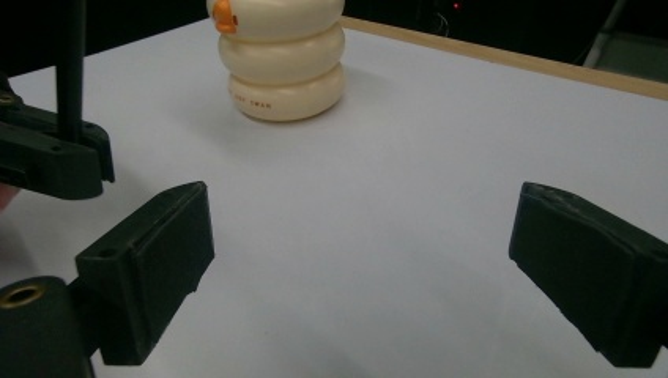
Question: How far is the point at <635, 46> away from the cream holder at <285, 66>? Reply in plain English.
Answer: Looks like 158.7 cm.

Question: Is the cream holder at <285, 66> farther from the camera than the point at <196, 117>?
Answer: no

Question: How far does the rod at <74, 71> lie from the point of view of this shot? Reply in plain English.
Answer: 11.2 cm from the camera.

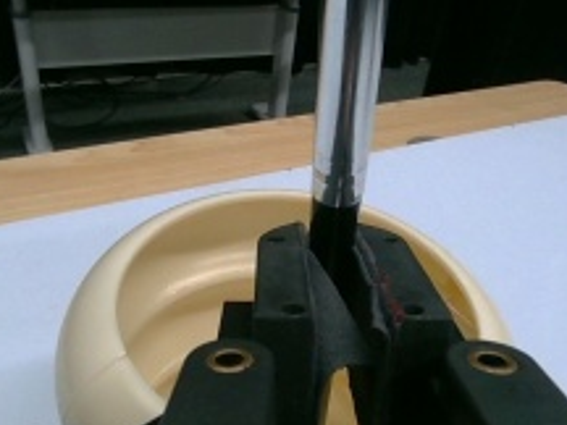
Question: How far is the holder at <148, 287> away from the point at <408, 74>? Reply in plain English.
Answer: Looks like 257.2 cm.

Question: Is the holder at <148, 287> farther from the camera than the point at <211, 72>?
Answer: no

Question: How far does the point at <53, 61> lie from the point of view of this shot? Reply in plain English.
Answer: 154.4 cm from the camera.

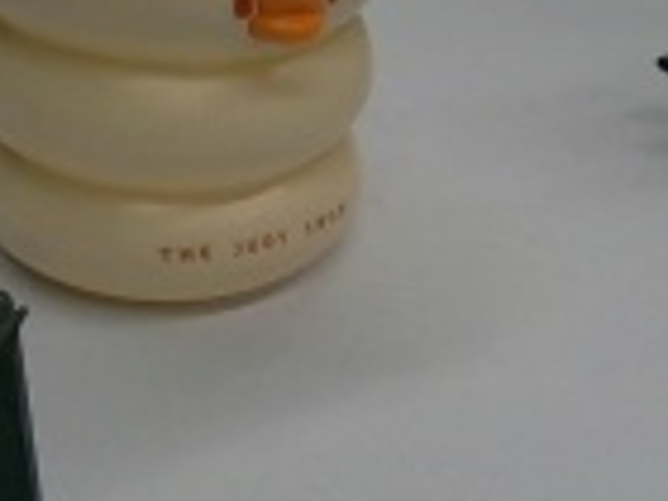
Question: How far is the table at <532, 469> away from the point at <288, 150>? Reply in plain English.
Answer: Looks like 9.2 cm.

Question: How far does the table at <532, 469> lie from the point of view of this shot? Reply in plain English.
Answer: 22.7 cm from the camera.

